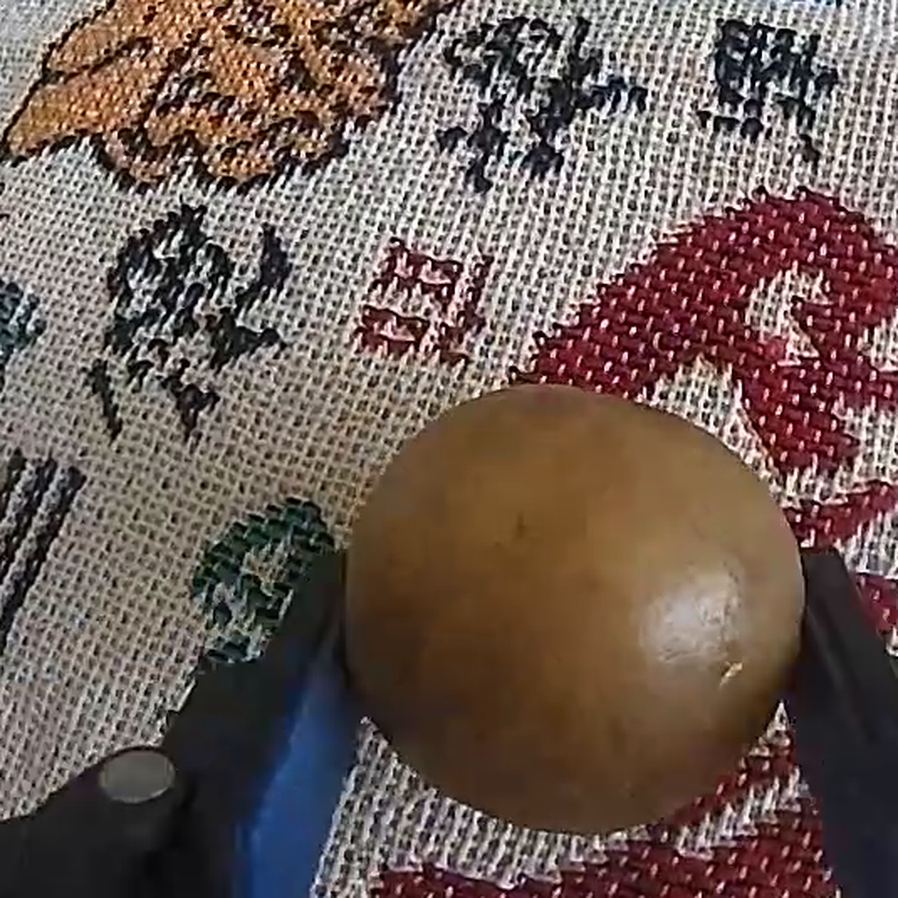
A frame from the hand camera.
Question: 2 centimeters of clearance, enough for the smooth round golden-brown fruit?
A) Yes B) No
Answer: B

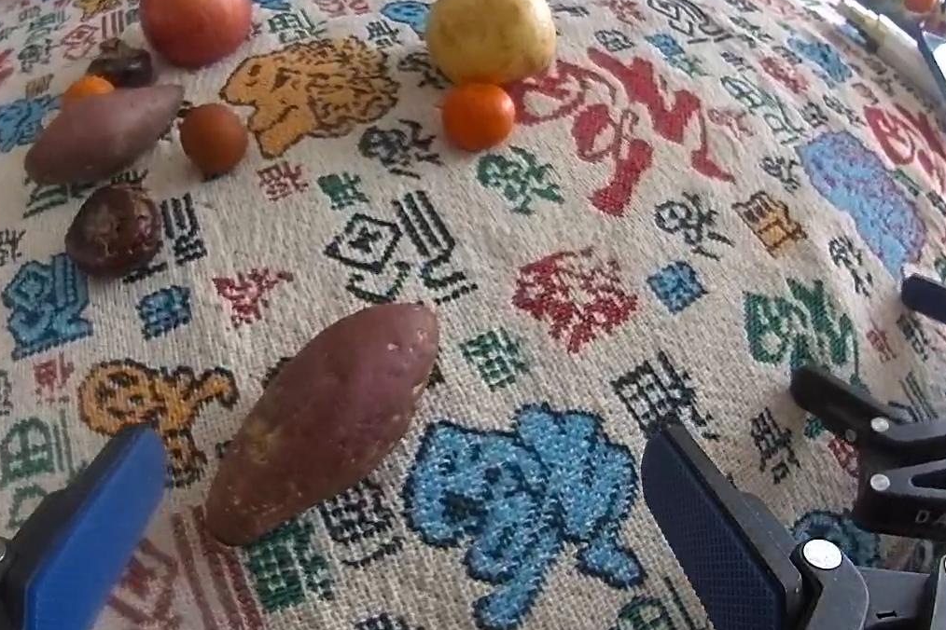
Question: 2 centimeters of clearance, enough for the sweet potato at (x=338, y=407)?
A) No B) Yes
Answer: A

